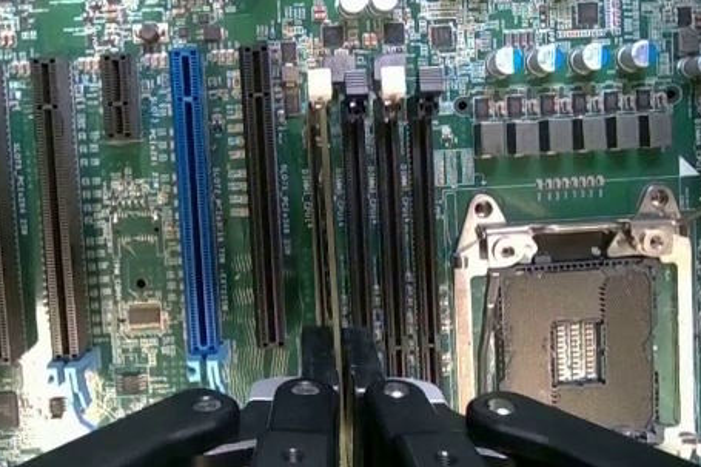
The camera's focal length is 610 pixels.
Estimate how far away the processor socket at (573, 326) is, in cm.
19.8
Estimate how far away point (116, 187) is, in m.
0.188
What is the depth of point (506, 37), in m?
0.187
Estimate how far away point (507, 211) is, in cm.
19.0
